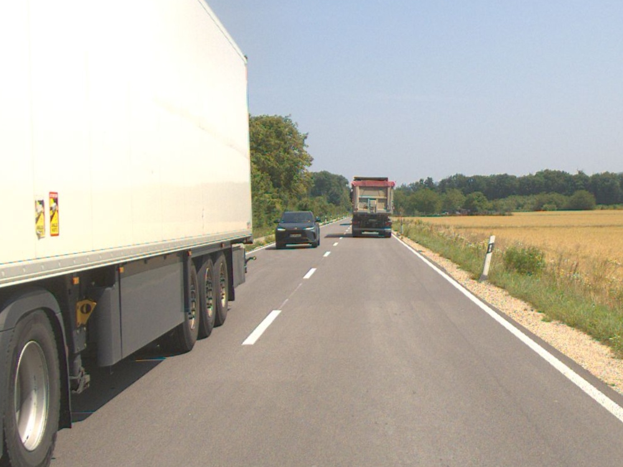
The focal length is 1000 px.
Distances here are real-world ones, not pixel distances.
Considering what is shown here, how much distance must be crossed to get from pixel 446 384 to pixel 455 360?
5.20 ft

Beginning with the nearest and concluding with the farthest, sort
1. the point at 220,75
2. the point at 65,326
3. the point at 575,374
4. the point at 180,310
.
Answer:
the point at 65,326 → the point at 575,374 → the point at 180,310 → the point at 220,75

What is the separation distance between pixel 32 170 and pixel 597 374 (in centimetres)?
604

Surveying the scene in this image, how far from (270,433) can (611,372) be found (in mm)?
4408

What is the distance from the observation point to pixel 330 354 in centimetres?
1099

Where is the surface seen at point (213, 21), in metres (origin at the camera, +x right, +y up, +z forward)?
(-1.25, 2.60, 12.99)

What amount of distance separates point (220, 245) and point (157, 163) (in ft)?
14.2

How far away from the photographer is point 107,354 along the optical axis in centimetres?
742

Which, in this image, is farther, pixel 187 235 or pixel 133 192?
pixel 187 235

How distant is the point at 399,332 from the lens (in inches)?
514

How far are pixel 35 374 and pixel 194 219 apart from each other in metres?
5.44

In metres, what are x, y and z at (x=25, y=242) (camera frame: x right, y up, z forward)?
(-1.51, -0.04, 5.45)

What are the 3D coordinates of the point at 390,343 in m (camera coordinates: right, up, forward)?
(0.94, -1.25, 11.92)

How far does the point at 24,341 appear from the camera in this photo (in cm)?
557

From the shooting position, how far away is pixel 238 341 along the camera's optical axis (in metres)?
12.3

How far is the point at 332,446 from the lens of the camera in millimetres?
6696

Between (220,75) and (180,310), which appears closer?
(180,310)

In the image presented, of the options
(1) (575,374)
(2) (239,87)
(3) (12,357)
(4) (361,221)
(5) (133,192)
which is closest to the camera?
(3) (12,357)

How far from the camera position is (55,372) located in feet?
19.8

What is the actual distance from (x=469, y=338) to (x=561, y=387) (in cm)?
348

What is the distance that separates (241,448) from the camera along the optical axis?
6599mm

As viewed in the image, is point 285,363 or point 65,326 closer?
point 65,326

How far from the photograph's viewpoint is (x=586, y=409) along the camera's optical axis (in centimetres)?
788
